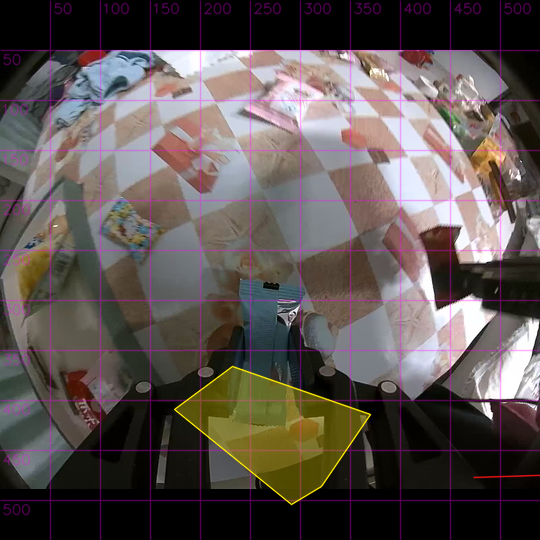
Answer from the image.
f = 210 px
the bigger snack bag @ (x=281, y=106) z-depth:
146 millimeters
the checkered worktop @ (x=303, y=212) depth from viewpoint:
160 millimeters
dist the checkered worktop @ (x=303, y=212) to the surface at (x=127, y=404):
168 millimeters
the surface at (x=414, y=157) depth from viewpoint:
168 millimeters
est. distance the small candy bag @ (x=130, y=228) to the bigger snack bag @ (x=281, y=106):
176 millimeters
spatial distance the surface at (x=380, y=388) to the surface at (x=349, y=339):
99 millimeters
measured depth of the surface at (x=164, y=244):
153 millimeters
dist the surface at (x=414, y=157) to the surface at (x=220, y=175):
226 millimeters
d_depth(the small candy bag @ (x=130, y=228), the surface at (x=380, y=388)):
76 millimeters
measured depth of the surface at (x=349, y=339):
160 millimeters
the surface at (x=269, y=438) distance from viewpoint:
153 millimeters
